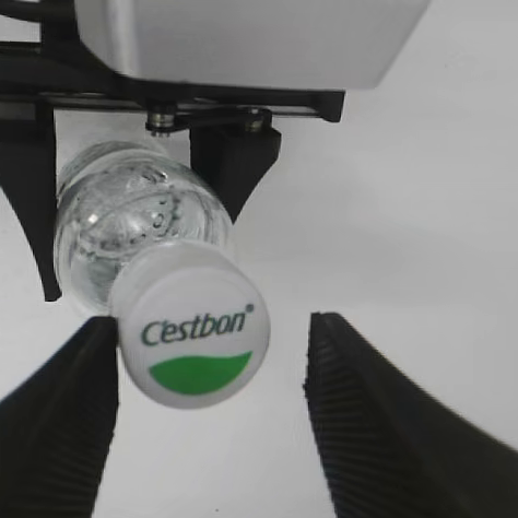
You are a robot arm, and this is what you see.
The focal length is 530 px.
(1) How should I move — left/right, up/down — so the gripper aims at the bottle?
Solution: Left by 23 mm; up by 13 mm.
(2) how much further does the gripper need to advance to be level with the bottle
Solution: 38 mm.
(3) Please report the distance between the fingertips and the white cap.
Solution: 22 mm.
